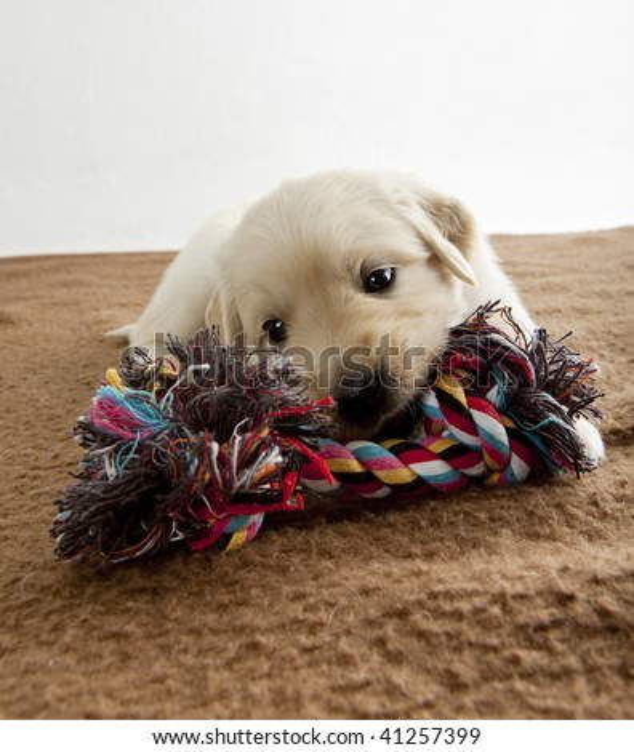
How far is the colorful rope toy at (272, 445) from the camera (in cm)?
31.3
